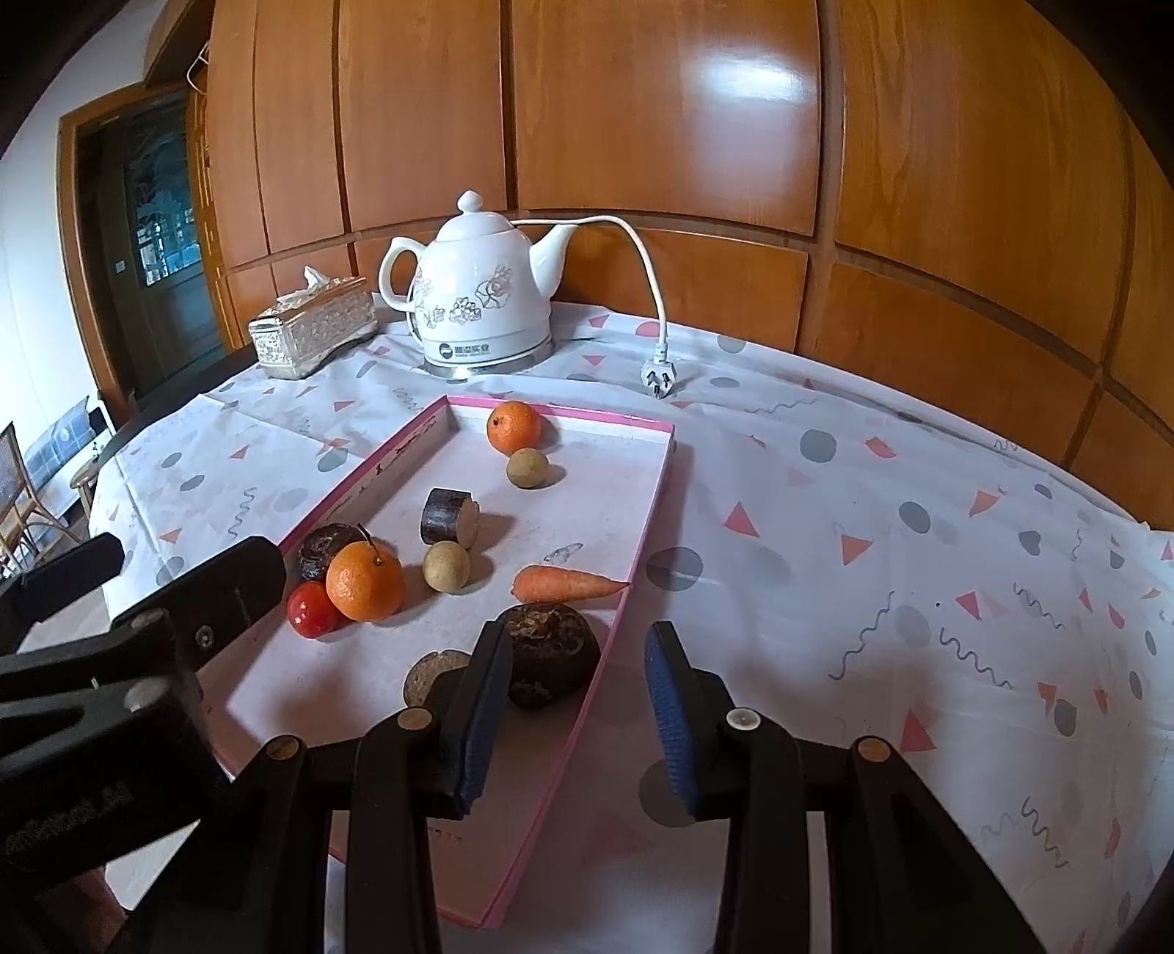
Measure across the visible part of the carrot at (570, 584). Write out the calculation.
Physical size ≈ 5.6 cm
Edges: (512, 583), (627, 585)
Size in the image = √((627 − 512)² + (585 − 583)²) = 115 px
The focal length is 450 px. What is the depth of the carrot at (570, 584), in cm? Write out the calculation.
Depth = focal length × physical size ÷ size in the image = 450 × 5.6 ÷ 115 = 21.9 cm
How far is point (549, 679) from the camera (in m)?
0.171
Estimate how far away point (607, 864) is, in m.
0.131
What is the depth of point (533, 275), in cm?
41.7
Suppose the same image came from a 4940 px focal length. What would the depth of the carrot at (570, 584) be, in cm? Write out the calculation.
Depth = focal length × physical size ÷ size in the image = 4940 × 5.6 ÷ 115 = 240.6 cm
